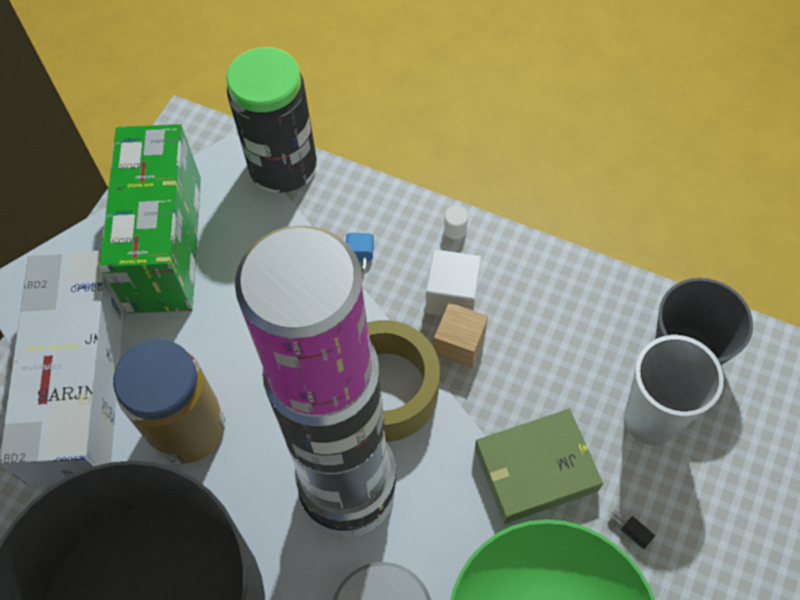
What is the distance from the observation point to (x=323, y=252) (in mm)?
495

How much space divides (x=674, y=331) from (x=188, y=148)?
514 millimetres

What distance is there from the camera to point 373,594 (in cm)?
78.2

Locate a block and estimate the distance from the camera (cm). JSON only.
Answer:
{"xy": [452, 281], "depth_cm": 89.9}

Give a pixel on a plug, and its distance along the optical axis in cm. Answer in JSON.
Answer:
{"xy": [632, 527], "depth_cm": 82.4}

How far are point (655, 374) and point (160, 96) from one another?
4.573 ft

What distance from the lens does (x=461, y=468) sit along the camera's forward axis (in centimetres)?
86.4

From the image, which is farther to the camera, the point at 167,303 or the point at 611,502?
the point at 167,303

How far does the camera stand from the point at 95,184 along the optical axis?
1.371 metres

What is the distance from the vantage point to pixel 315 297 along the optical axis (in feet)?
1.584

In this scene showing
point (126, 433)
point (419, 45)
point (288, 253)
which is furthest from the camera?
point (419, 45)

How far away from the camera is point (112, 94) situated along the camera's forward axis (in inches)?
76.71

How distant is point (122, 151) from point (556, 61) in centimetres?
125.5

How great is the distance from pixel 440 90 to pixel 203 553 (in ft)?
4.289

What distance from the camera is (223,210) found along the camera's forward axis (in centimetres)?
99.5

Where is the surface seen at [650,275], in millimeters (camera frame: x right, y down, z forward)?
(251, -25, 951)

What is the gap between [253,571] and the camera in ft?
2.485

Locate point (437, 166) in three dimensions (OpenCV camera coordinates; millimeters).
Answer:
(73, -261, 1852)

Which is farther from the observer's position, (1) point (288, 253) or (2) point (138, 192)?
(2) point (138, 192)
